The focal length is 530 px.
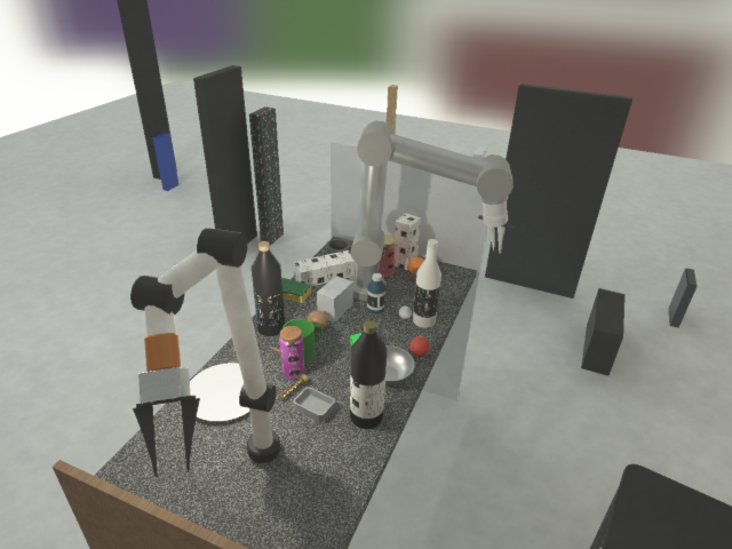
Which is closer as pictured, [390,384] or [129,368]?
[390,384]

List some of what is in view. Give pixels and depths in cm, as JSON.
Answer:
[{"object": "jar", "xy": [292, 351], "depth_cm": 146.6}, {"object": "box", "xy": [335, 297], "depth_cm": 170.6}, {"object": "bottle", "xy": [367, 378], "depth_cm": 128.8}]

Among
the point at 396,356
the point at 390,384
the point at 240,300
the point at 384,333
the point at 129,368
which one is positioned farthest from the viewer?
the point at 129,368

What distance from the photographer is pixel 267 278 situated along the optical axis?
156.6cm

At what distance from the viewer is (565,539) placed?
6.209ft

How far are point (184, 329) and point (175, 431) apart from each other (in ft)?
4.948

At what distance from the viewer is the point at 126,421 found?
2.280 m

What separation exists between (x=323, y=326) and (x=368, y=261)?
270mm

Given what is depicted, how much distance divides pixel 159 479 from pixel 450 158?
113.8 cm

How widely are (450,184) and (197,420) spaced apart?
1.144 metres

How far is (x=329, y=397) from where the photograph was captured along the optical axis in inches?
56.71

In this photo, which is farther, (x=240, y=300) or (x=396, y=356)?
(x=396, y=356)

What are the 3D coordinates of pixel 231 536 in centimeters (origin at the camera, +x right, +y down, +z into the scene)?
(-28.5, 55.7, 113.6)

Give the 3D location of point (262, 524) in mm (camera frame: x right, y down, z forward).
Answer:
(-224, 542, 1161)

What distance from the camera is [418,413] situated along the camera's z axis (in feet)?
7.747

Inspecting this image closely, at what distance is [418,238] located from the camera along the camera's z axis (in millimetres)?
2017

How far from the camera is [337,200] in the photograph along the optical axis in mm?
2140

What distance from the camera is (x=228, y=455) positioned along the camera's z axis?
4.289 ft
